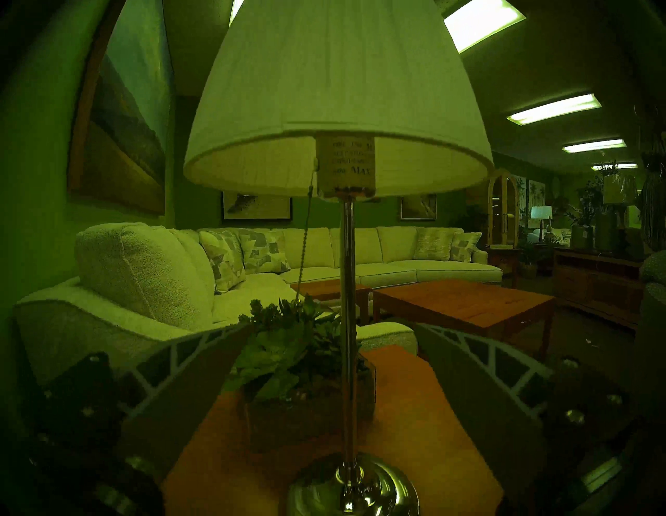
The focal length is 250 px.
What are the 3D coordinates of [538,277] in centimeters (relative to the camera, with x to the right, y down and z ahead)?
(380.8, 39.2, 422.7)

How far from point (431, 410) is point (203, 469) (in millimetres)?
358

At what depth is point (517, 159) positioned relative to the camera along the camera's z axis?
4903mm

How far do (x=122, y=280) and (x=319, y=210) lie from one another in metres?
2.65

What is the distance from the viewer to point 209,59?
1.94m

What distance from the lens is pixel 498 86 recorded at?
2514mm

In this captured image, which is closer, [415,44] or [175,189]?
[415,44]

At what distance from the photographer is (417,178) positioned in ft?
0.80

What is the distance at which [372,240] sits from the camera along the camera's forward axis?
3.07 m

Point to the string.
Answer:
[306, 223]

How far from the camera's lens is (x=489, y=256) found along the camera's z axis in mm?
2968

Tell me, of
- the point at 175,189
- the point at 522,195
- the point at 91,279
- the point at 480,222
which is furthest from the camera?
the point at 522,195

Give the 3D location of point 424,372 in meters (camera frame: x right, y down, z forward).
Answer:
(0.197, 0.246, 0.518)

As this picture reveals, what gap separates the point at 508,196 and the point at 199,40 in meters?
5.17

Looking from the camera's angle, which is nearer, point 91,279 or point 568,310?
point 91,279

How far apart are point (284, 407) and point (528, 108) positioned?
161.40 inches

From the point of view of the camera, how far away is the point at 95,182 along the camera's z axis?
28.00 inches

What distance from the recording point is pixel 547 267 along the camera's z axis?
440.9 cm
